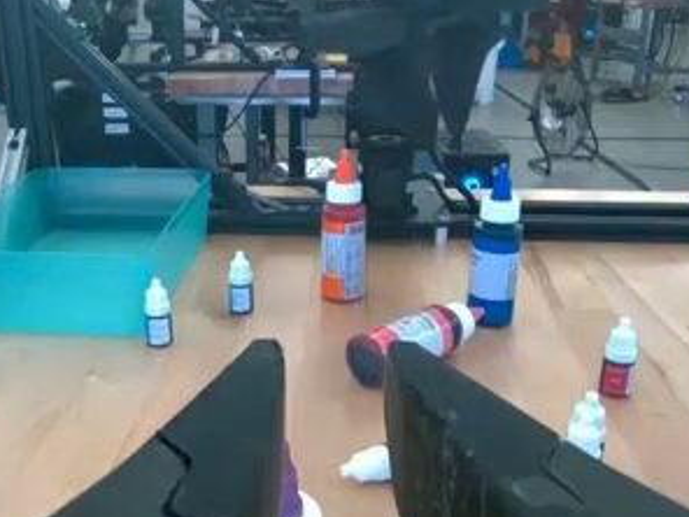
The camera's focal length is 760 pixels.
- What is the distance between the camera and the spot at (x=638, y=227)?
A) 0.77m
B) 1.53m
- A) 0.77m
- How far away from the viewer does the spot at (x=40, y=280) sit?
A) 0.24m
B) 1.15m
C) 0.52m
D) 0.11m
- C) 0.52m
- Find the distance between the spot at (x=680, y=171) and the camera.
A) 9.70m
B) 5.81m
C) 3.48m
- C) 3.48m
